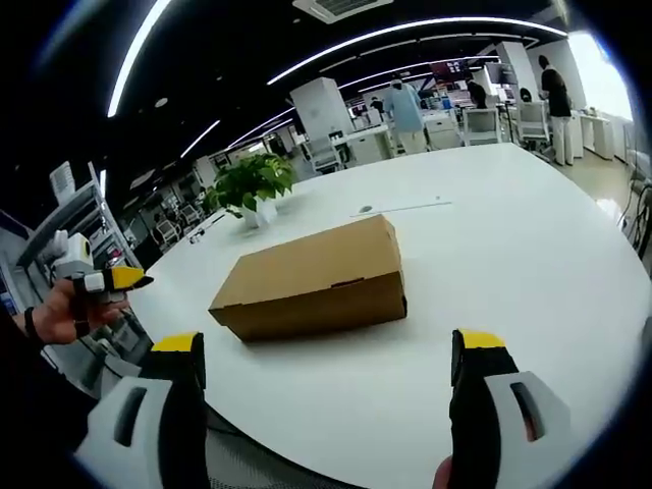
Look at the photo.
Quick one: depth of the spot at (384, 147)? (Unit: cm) roughly 310.6cm
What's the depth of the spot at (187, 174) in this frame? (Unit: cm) roughly 566.4cm
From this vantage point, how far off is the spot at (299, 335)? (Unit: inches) roughly 12.3in
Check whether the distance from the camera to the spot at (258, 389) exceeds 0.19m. yes
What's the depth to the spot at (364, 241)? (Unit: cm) roughly 30.0cm
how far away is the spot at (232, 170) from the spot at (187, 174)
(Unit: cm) roughly 675.5cm
